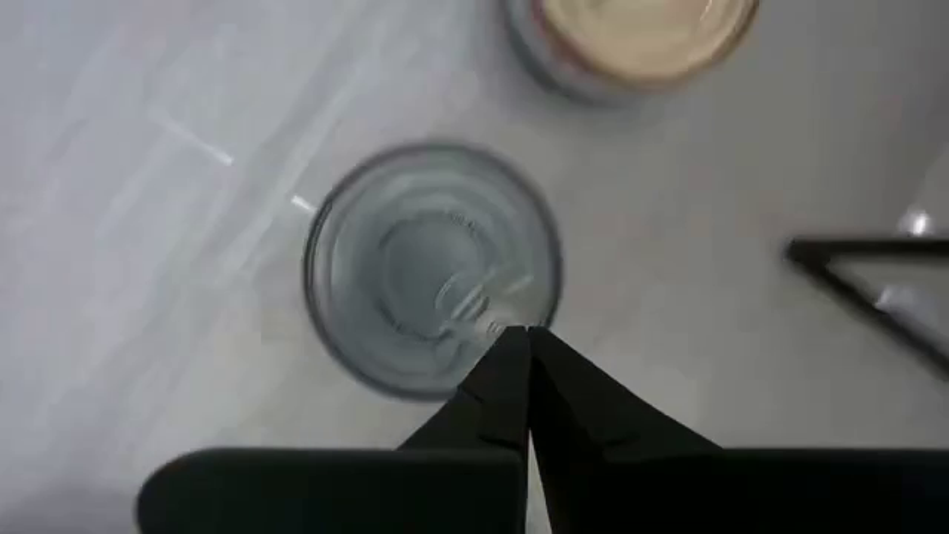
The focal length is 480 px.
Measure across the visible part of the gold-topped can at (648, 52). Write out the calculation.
Physical span ≈ 7.4 cm
Opposite edges: (521, 52), (728, 52)
Span in the image = 728 − 521 = 207 px
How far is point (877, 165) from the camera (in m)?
0.23
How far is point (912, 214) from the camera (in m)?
0.24
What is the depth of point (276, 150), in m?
0.18
